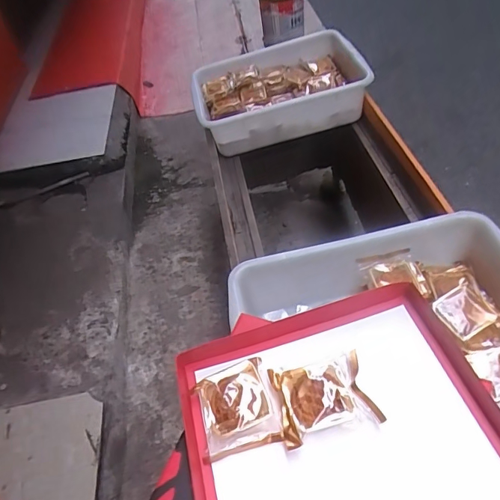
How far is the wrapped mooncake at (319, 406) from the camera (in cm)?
53.1
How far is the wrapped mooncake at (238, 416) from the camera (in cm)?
54.2
